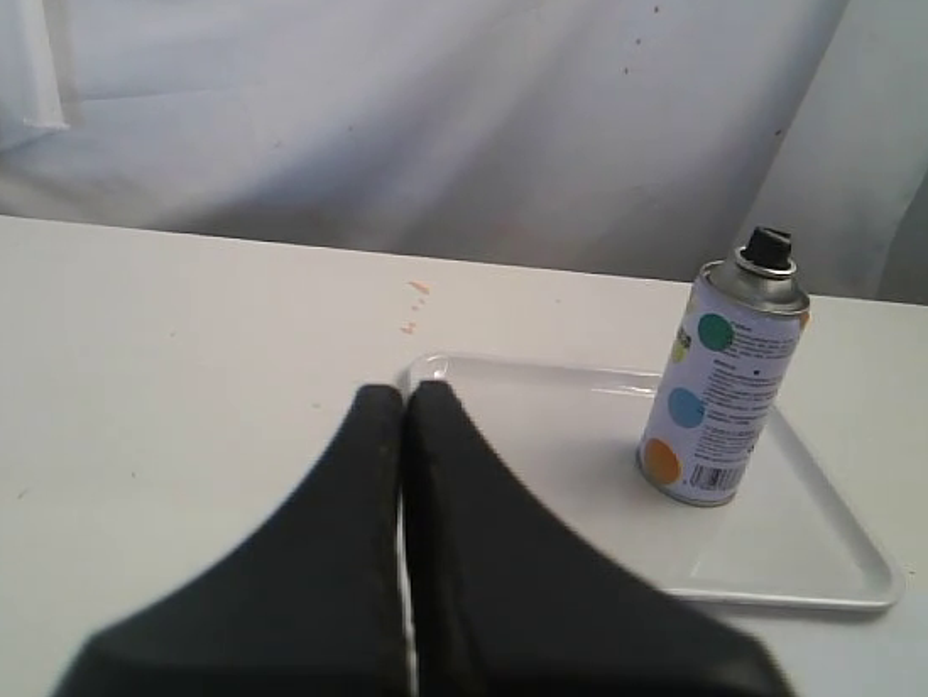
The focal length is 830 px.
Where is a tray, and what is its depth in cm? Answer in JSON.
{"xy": [786, 545], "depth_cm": 48.6}
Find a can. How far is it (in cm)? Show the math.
Position in the image: (746, 315)
Edges: (670, 494), (779, 232)
Span in pixels = √((779 - 670)² + (494 - 232)²) = 284 px
Actual span ≈ 17.0 cm
Depth = focal length · actual span / span in pixels = 830 · 17.0 / 284 = 49.7 cm
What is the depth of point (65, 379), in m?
0.54
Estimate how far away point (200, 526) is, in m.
0.44
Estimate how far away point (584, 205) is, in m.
0.96
